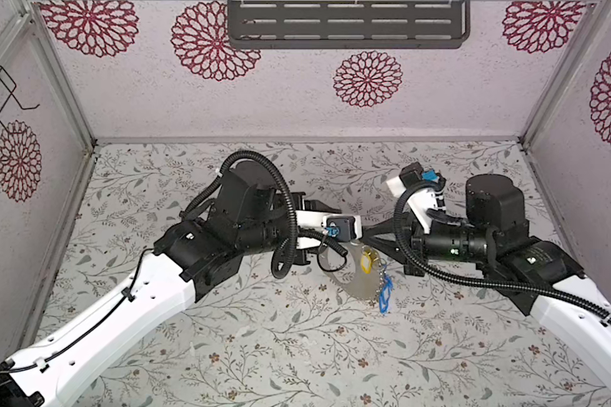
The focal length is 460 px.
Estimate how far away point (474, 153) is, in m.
1.218
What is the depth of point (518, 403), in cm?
82.4
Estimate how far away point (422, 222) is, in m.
0.632
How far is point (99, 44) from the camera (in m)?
1.058
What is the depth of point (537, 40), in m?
1.064
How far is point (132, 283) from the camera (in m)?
0.488
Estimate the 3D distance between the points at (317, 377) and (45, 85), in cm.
88.6
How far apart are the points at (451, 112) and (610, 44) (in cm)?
37.0
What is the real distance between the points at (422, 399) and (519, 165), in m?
0.665
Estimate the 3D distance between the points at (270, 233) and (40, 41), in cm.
75.6
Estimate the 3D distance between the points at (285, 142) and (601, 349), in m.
0.894
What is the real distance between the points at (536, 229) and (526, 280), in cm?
60.9
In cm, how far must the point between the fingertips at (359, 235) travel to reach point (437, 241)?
12.0
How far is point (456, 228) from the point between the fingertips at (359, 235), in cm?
14.3
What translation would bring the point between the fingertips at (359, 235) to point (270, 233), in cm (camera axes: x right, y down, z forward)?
-13.2, -1.2, -9.3
